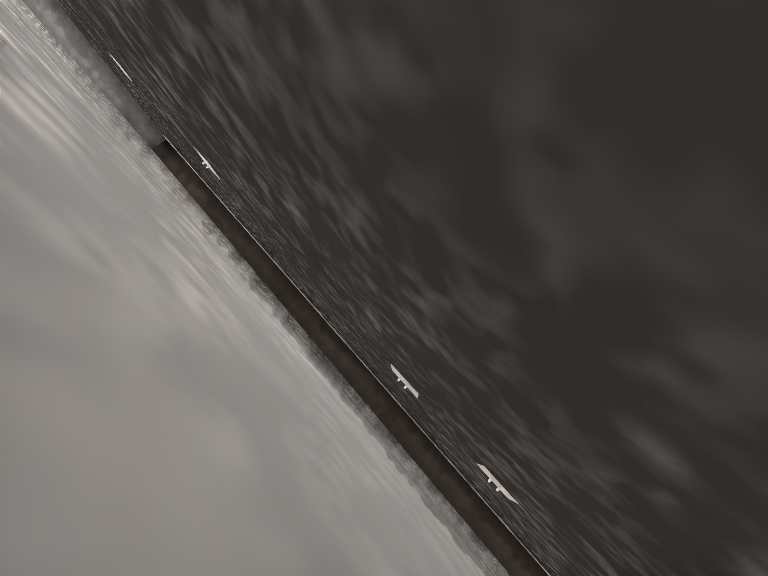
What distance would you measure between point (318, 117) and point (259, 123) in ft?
0.42

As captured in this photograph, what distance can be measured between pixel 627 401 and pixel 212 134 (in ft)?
1.94

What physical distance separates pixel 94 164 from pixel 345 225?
16.0 cm

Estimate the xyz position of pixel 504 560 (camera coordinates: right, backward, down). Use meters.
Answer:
(0.429, -1.349, 0.969)

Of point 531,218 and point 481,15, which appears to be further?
point 531,218

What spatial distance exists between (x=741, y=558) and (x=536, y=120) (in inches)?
7.82

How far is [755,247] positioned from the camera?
71 millimetres

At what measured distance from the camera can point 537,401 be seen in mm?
223

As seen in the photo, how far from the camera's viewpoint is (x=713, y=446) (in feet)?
0.40

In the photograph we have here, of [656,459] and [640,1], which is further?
[656,459]

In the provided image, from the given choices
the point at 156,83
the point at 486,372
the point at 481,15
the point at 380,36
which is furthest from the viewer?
the point at 156,83

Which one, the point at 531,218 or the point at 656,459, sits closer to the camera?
the point at 531,218

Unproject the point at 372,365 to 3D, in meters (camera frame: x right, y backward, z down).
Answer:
(-0.037, -1.219, 0.249)

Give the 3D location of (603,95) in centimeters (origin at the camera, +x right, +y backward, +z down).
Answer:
(4.3, -7.5, -3.8)

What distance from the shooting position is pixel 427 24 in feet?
0.32

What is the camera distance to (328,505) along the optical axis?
0.352 feet

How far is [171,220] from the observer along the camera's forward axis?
11.85 inches

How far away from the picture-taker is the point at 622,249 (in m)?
0.10

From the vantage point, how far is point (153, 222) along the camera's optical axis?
213 mm

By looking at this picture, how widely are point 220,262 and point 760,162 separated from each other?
0.43m

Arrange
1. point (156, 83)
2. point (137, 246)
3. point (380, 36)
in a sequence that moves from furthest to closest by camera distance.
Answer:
point (156, 83)
point (137, 246)
point (380, 36)

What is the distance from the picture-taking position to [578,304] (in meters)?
0.13

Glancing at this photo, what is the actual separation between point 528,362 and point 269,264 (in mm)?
1789
